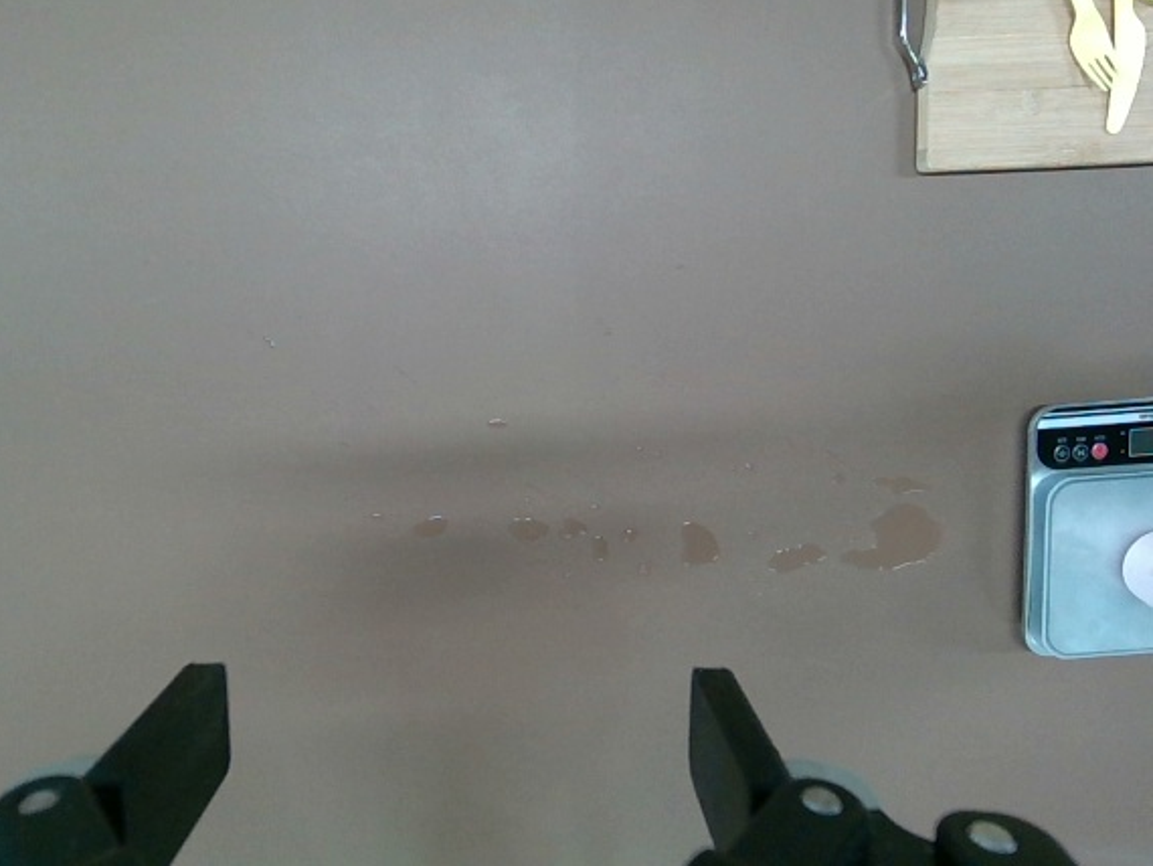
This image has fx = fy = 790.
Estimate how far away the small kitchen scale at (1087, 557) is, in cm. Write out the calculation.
Physical span: about 19.4 cm
Edges: (1088, 405), (1088, 656)
Span in the image = 656 - 405 = 251 px
Depth = focal length * physical span / span in the image = 790 * 19.4 / 251 = 61.1 cm
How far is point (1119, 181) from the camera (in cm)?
57.7
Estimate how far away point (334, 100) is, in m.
0.558
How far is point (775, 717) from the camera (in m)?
0.638
